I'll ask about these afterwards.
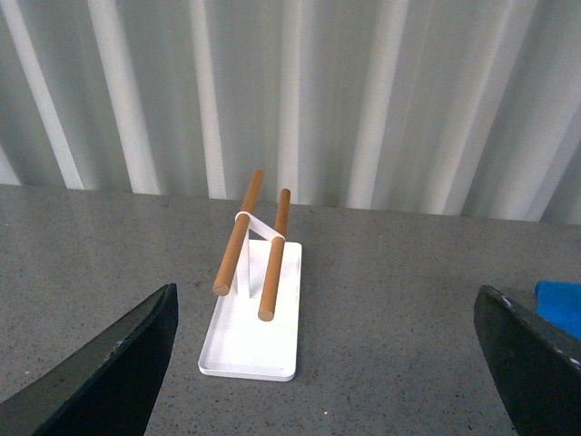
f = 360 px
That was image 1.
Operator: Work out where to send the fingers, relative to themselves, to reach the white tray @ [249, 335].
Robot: Left 5.6 cm, down 26.2 cm, forward 23.0 cm.
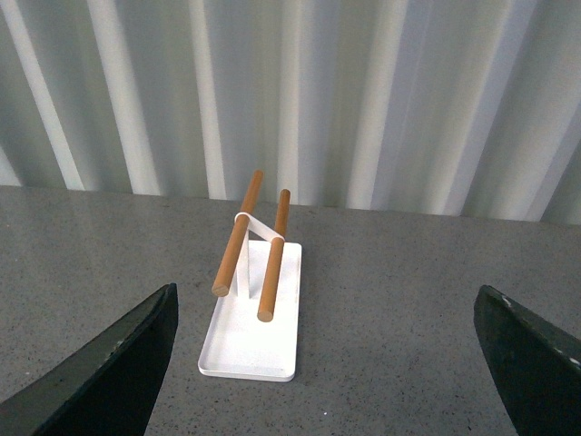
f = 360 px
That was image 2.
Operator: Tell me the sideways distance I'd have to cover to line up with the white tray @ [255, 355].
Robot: Left 4.8 cm.
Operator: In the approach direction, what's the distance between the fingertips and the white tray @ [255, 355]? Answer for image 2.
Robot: 20.2 cm.
